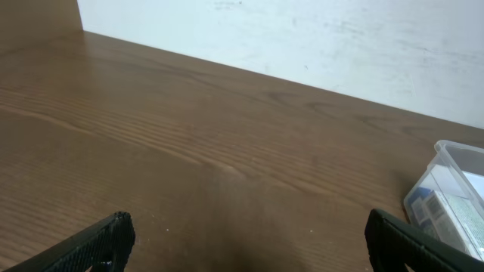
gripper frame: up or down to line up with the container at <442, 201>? down
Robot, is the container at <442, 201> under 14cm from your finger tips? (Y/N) N
